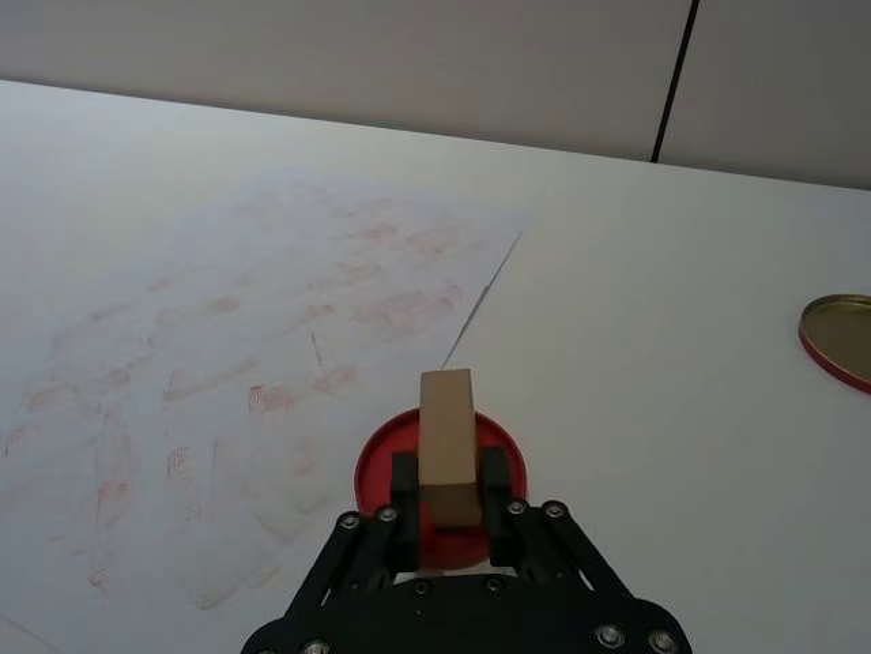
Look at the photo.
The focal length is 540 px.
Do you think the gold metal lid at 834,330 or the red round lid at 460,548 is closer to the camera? The nearer one is the red round lid.
